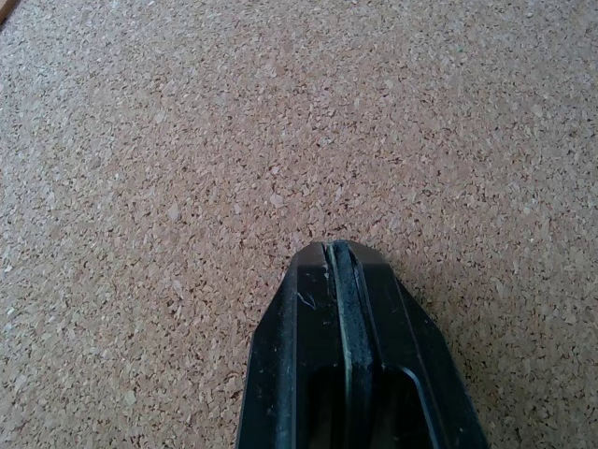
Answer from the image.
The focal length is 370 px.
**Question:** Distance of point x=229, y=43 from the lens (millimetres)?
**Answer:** 140 millimetres

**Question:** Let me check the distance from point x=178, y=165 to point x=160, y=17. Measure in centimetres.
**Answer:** 7.3 centimetres

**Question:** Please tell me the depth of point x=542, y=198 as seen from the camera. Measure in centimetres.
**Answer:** 10.6 centimetres

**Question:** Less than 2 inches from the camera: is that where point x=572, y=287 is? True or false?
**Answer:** False

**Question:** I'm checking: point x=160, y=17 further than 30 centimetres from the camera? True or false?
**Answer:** False

